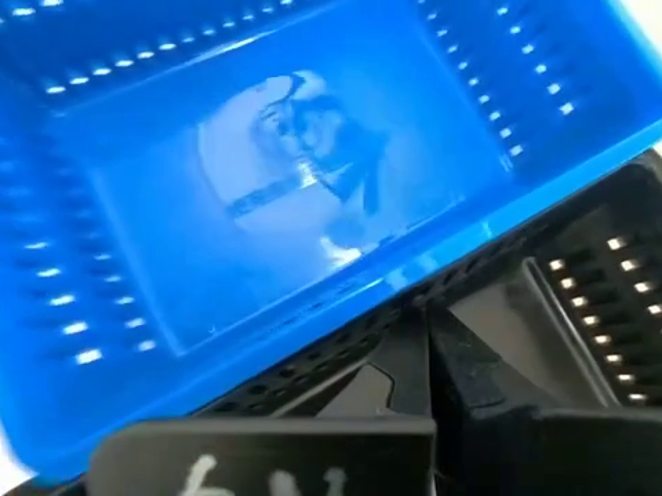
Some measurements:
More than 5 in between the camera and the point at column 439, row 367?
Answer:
No
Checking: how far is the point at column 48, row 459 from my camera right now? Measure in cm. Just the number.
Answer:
9.1
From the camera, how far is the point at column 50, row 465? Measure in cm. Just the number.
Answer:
9.1
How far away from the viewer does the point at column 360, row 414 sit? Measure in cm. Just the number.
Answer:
5.8
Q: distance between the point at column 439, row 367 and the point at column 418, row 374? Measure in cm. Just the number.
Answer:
1.1
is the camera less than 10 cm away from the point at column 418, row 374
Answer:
Yes
